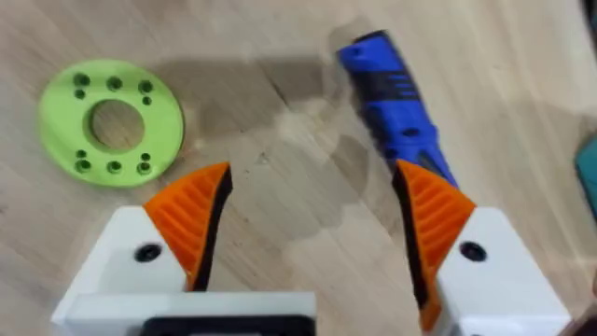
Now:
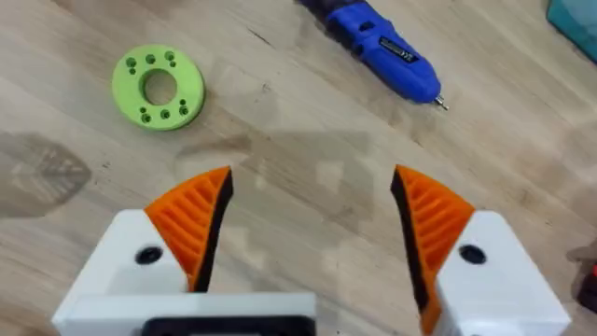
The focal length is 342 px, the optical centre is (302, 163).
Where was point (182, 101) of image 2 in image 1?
[145, 155]
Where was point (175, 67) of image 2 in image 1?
[149, 106]
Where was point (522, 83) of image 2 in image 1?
[529, 219]
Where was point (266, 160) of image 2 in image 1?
[235, 246]
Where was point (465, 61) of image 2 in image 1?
[488, 183]
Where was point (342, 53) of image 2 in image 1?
[366, 140]
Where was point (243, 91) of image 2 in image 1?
[234, 154]
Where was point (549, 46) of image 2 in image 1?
[565, 188]
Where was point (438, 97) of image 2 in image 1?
hidden
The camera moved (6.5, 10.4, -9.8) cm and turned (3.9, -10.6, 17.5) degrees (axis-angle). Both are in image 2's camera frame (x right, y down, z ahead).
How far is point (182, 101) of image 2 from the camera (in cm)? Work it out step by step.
In image 1: (145, 155)
Lens distortion: small
Without the rotation = (145, 155) rotated by (-3.9, 10.6, -17.5) degrees = (223, 213)
Parallax in y = 213 − 101 = 112 px
Pixels from centre = 213 − 163 = 50 px
Depth = (focal length × move down − pixels from centre × move ahead) / parallax = (342 × 10.4 − 50 × (-9.8)) / 112 = (3556.8 − (-490)) / 112 = 4046.8 / 112 = 36.1 cm
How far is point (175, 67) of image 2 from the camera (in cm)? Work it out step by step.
In image 1: (149, 106)
Lens distortion: small
Without the rotation = (149, 106) rotated by (-3.9, 10.6, -17.5) degrees = (214, 168)
Parallax in y = 168 − 67 = 101 px
Pixels from centre = 168 − 163 = 5 px
Depth = (focal length × move down − pixels from centre × move ahead) / parallax = (342 × 10.4 − 5 × (-9.8)) / 101 = (3556.8 − (-49)) / 101 = 3605.8 / 101 = 35.7 cm
